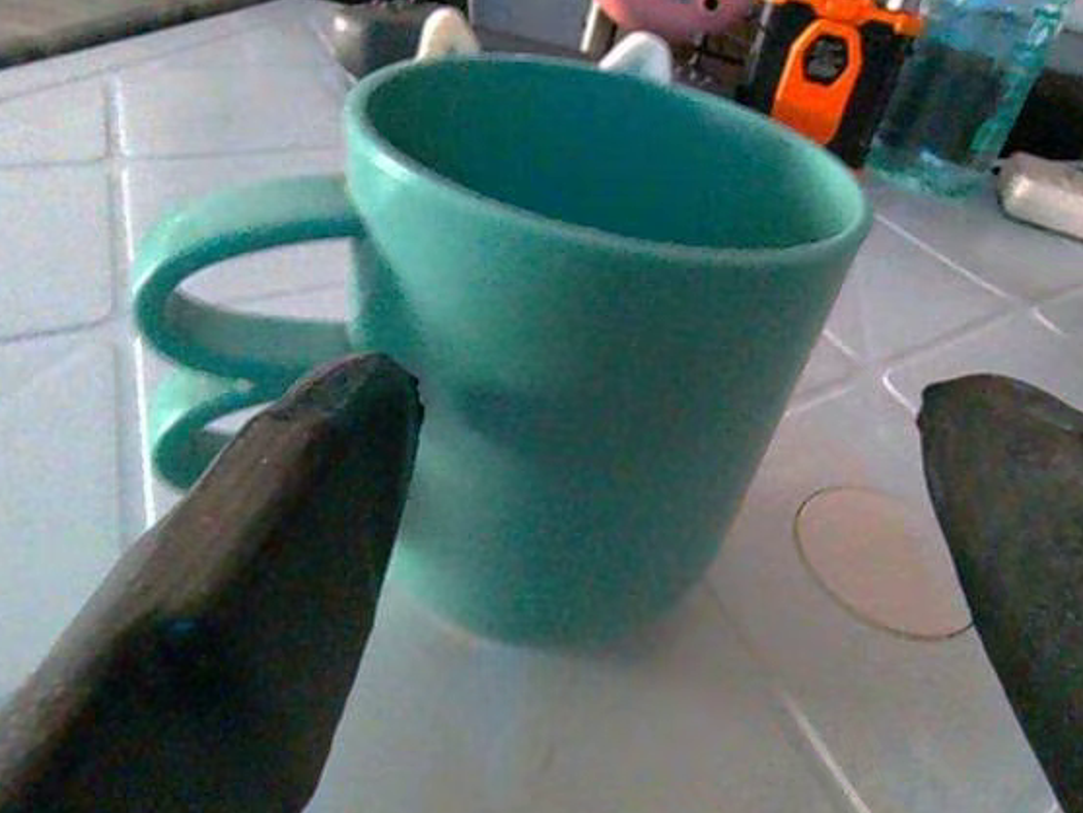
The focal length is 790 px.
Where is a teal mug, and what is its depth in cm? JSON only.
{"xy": [593, 331], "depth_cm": 9.7}
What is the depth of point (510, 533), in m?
0.121
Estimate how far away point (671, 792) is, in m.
0.129
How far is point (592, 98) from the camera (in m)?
0.156
